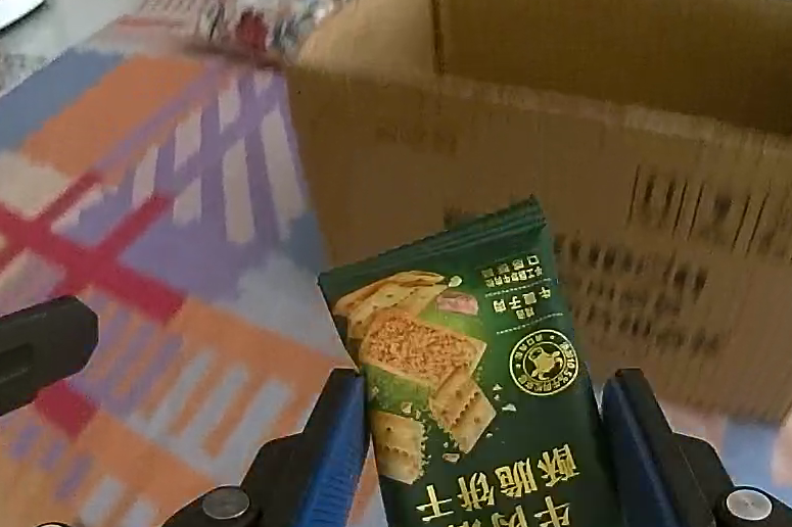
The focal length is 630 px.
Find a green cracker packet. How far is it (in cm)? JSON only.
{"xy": [477, 421], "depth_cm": 11.1}
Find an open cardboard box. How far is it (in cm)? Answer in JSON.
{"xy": [610, 165], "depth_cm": 19.8}
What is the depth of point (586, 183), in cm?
20.6
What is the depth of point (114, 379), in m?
0.283
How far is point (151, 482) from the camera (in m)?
0.241
